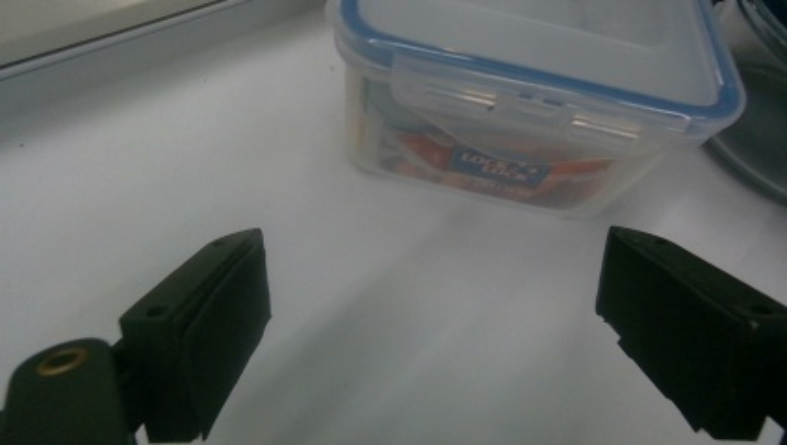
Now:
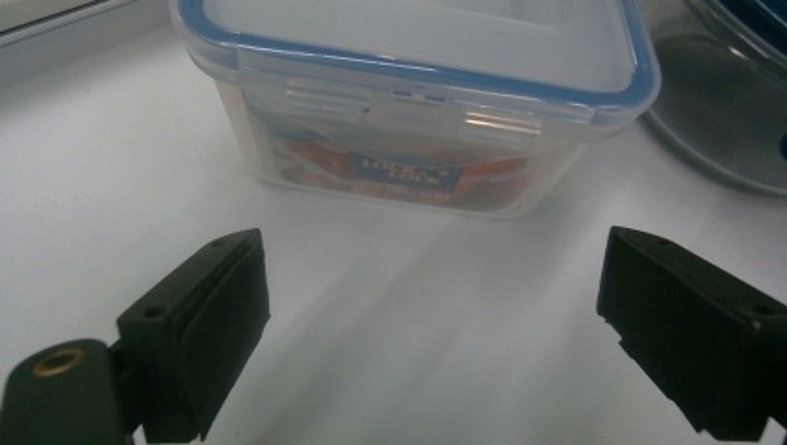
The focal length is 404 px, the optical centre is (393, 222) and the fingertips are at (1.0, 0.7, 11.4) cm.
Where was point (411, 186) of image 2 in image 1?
[498, 181]
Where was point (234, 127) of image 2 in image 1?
[351, 116]
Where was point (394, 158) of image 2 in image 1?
[495, 153]
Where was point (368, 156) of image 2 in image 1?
[473, 150]
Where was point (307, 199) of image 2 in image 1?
[397, 187]
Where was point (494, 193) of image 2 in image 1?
[572, 193]
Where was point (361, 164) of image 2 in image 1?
[460, 157]
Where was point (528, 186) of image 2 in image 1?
[600, 189]
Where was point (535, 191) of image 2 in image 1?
[606, 194]
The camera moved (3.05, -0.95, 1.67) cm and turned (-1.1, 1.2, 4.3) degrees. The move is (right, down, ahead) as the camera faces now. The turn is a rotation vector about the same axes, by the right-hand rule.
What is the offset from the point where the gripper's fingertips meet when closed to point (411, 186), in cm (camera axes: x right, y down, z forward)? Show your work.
In image 1: (498, 181)
Lens distortion: small
Corrected for the turn = (498, 181) rotated by (1.1, -1.2, -4.3) degrees = (486, 166)
Disparity in x = 486 - 411 = 75 px
Pixels from centre = 486 - 393 = 93 px
Depth = (focal length × move right - pixels from centre × move ahead) / disparity = (404 × 3.05 - 93 × 1.67) / 75 = (1232.2 - 155.31) / 75 = 1076.89 / 75 = 14.4 cm
Right of the camera = (x - centre x) × depth / focal length = (411 - 393) × 14.4 / 404 = 0.6 cm
Down from the camera = (y - centre y) × depth / focal length = (186 - 222) × 14.4 / 404 = -1.3 cm
From the fingertips = (right, down, depth) - fingertips = (0.6, -1.3, 14.4) - (1.0, 0.7, 11.4) = (-0.4, -2.0, 3.0) cm
Would closing now pinch that exact spot? no
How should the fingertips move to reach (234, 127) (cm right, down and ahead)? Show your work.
In image 1: (351, 116)
Lens distortion: small
Corrected for the turn = (351, 116) rotated by (1.1, -1.2, -4.3) degrees = (334, 111)
Disparity in x = 334 - 234 = 100 px
Pixels from centre = 334 - 393 = -59 px
Depth = (focal length × move right - pixels from centre × move ahead) / disparity = (404 × 3.05 - (-59) × 1.67) / 100 = (1232.2 - (-98.53)) / 100 = 1330.73 / 100 = 13.3 cm
Right of the camera = (x - centre x) × depth / focal length = (234 - 393) × 13.3 / 404 = -5.2 cm
Down from the camera = (y - centre y) × depth / focal length = (127 - 222) × 13.3 / 404 = -3.1 cm
From the fingertips = (right, down, depth) - fingertips = (-5.2, -3.1, 13.3) - (1.0, 0.7, 11.4) = (-6.2, -3.8, 1.9) cm
Would closing now pinch that exact spot? no
